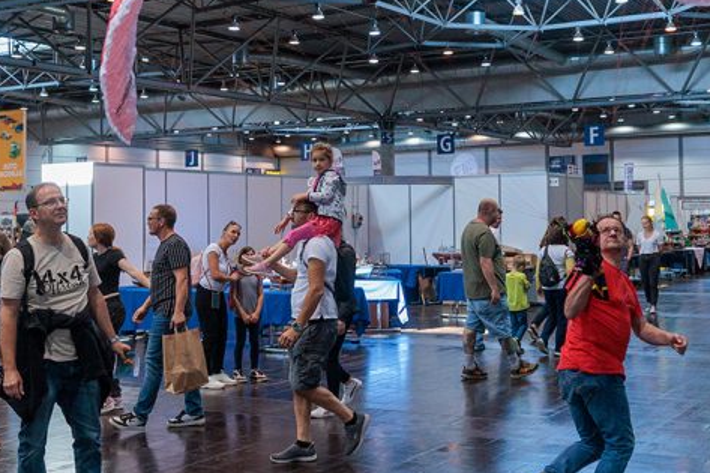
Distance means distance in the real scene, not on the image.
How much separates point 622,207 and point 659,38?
5.10 m

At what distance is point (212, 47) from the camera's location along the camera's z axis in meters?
32.2

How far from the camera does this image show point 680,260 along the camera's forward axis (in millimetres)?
31307

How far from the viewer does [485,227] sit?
36.6ft

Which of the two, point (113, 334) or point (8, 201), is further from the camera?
point (8, 201)

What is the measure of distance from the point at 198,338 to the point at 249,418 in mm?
1126

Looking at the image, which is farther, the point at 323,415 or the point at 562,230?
the point at 562,230

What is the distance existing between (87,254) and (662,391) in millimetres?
6515

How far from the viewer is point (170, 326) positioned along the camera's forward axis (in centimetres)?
879

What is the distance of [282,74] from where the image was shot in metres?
35.9

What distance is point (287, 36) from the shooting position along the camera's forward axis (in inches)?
1175

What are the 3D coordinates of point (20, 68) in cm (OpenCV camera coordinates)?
(-875, -442, 2781)

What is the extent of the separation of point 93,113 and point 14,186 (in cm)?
1853

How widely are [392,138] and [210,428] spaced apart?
27.4 metres

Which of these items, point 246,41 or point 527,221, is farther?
point 246,41

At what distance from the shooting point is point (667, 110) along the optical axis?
43878 mm

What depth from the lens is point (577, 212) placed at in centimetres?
2366

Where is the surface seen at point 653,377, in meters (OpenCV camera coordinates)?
(3.21, 1.50, 11.42)

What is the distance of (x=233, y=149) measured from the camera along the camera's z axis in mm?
51916

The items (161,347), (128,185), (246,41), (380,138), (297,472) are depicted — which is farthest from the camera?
(380,138)

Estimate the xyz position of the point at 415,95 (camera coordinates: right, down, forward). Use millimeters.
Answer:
(2049, -4805, 35647)

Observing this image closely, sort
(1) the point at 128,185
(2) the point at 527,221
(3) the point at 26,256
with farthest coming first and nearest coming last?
1. (2) the point at 527,221
2. (1) the point at 128,185
3. (3) the point at 26,256

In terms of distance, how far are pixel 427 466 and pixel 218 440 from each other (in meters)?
1.84
